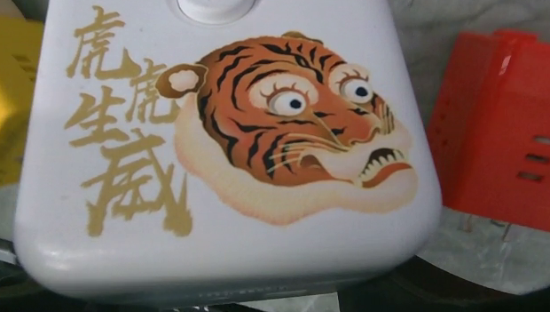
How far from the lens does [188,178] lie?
63 millimetres

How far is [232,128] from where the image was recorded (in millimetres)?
67

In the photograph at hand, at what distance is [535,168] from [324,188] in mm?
96

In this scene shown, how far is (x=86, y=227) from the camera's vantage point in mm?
61

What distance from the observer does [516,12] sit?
6.40 inches

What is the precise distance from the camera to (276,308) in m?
0.240

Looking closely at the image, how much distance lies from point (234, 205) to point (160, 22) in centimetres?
4.1

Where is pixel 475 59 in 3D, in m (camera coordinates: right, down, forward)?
(0.070, -0.034, 0.136)

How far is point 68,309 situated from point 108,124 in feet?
0.113

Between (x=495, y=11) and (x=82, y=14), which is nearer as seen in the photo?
(x=82, y=14)

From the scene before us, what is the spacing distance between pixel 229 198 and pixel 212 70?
2.5cm

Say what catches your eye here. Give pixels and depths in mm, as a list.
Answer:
- red cube [540,136]: 121 mm

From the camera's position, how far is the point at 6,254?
0.897ft

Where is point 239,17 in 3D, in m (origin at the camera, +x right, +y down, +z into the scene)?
(-0.007, -0.028, 0.078)

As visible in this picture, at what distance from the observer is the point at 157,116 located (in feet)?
0.220

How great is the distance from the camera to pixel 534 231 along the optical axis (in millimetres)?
192

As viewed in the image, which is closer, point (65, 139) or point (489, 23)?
point (65, 139)

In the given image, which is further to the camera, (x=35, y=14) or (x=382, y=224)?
(x=35, y=14)
